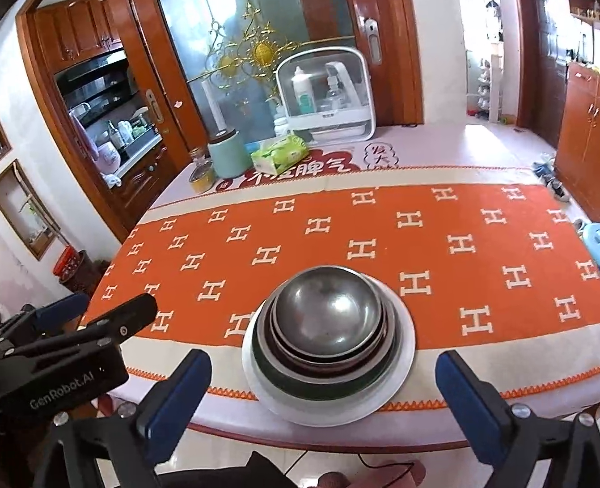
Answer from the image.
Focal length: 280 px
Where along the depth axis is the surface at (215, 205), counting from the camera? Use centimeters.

69.6 centimeters

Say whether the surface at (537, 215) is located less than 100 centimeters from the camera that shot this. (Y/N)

Y

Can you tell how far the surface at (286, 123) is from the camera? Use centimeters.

78.8 centimeters

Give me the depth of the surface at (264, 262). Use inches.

19.1 inches

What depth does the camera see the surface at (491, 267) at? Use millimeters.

351 millimeters

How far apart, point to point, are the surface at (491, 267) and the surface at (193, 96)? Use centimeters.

104.7 centimeters

